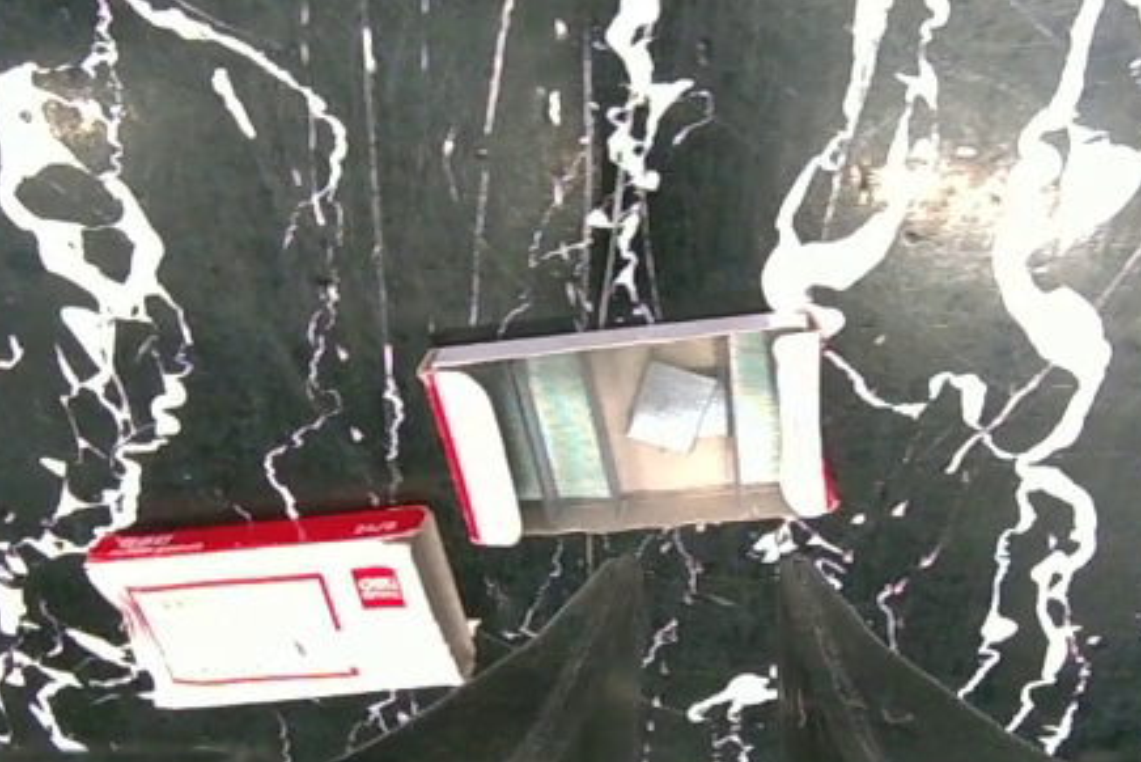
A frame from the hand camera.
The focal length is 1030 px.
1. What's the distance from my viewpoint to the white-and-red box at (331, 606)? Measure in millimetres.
204 millimetres
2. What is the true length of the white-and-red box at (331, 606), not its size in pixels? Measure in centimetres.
6.6 centimetres
